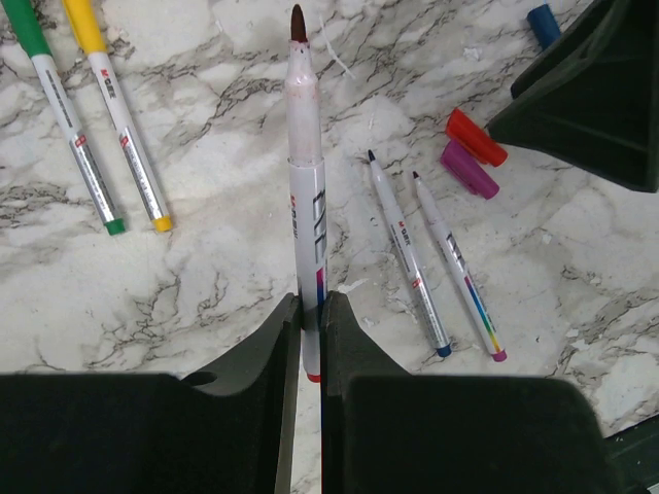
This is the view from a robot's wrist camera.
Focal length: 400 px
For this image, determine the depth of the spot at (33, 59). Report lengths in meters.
Roughly 0.208 meters.
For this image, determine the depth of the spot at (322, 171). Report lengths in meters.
Roughly 0.113 meters.
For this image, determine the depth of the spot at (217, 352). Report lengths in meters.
Roughly 0.248 meters.
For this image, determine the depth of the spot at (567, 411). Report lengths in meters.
Roughly 0.032 meters.
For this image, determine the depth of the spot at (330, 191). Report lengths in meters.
Roughly 0.241 meters.
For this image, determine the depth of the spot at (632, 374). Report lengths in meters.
Roughly 0.274 meters.
